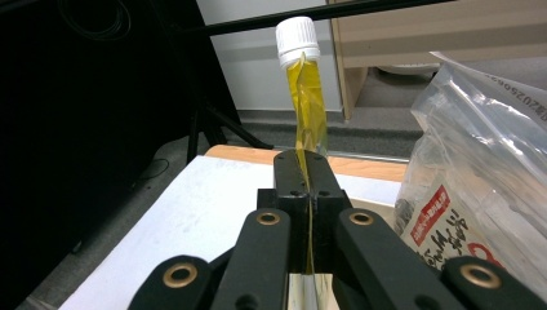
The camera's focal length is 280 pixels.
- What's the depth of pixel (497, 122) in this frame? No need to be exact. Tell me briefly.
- Along the camera's viewing axis, pixel (497, 122) is 14 cm out.
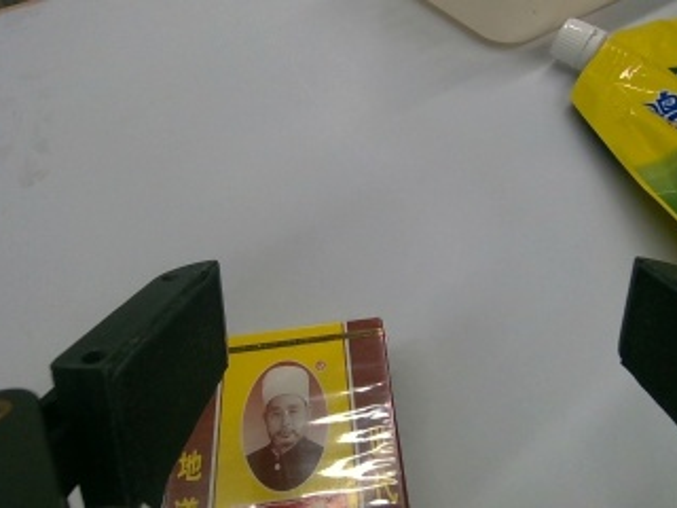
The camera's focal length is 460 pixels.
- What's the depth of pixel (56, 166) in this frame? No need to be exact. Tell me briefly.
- Along the camera's viewing axis, pixel (56, 166) is 23 cm out.
